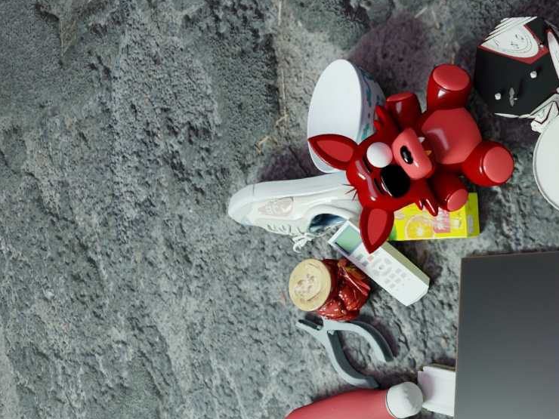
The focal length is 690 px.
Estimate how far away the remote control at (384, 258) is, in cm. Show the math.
Opposite edges: (339, 227), (423, 296)
Actual size parallel to the image plane: about 14.4 cm
Size in the image = sqrt((423 - 339)^2 + (296 - 227)^2) = 109 px
Depth = focal length * actual size / size in the image = 690 * 14.4 / 109 = 91.2 cm
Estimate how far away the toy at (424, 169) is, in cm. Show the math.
Opposite edges: (361, 239), (512, 156)
Actual size parallel to the image plane: about 20.2 cm
Size in the image = sqrt((512 - 361)^2 + (239 - 156)^2) = 172 px
Depth = focal length * actual size / size in the image = 690 * 20.2 / 172 = 81.0 cm
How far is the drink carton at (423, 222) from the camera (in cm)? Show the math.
Opposite edges: (394, 220), (479, 214)
Actual size parallel to the image plane: about 11.0 cm
Size in the image = sqrt((479 - 394)^2 + (220 - 214)^2) = 85 px
Depth = focal length * actual size / size in the image = 690 * 11.0 / 85 = 89.3 cm
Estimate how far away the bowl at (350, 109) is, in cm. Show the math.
Opposite edges: (360, 67), (323, 172)
Actual size parallel to the image plane: about 14.6 cm
Size in the image = sqrt((360 - 323)^2 + (172 - 67)^2) = 111 px
Depth = focal length * actual size / size in the image = 690 * 14.6 / 111 = 90.8 cm
